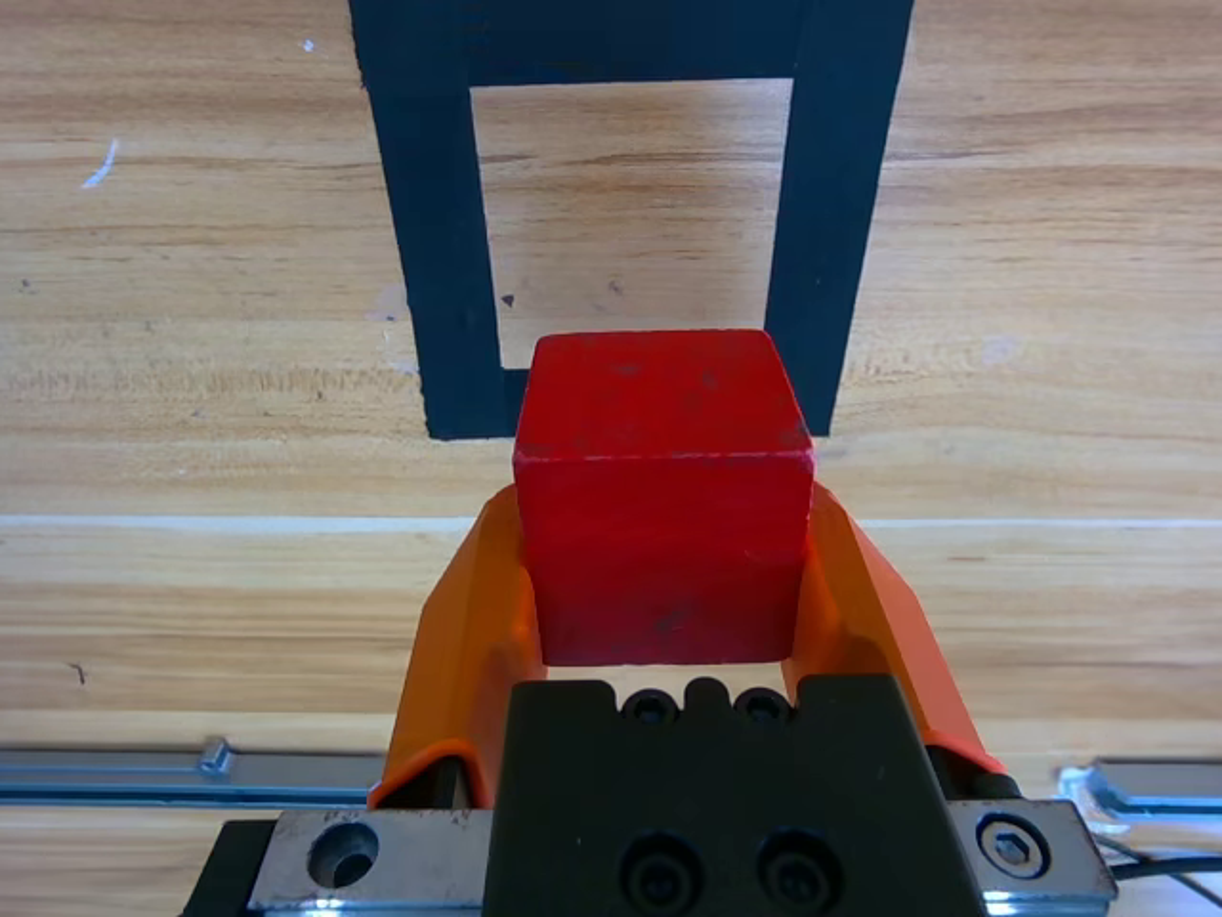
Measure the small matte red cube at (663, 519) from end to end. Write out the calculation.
Real size ≈ 5.3 cm
Opposite edges: (661, 333), (666, 662)
Size in pixels = sqrt((666 - 661)^2 + (662 - 333)^2) = 329 px
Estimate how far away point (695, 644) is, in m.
0.12
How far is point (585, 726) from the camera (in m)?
0.07
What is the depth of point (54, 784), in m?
0.27
